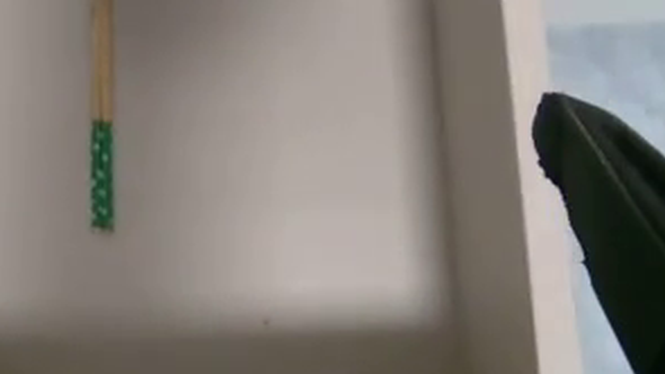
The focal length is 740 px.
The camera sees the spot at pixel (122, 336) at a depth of 0.469 m.
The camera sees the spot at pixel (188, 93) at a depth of 0.495 m.
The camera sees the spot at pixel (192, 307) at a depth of 0.474 m.
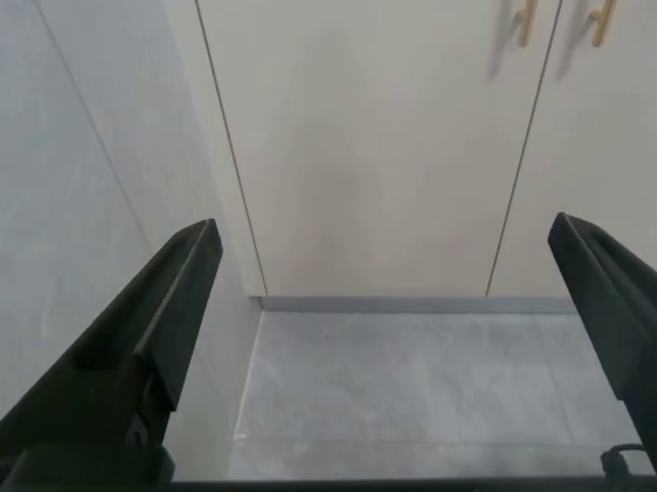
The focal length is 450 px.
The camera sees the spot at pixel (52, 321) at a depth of 0.332 m.
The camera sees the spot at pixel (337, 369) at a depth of 0.818 m.
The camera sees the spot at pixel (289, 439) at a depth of 0.734 m.
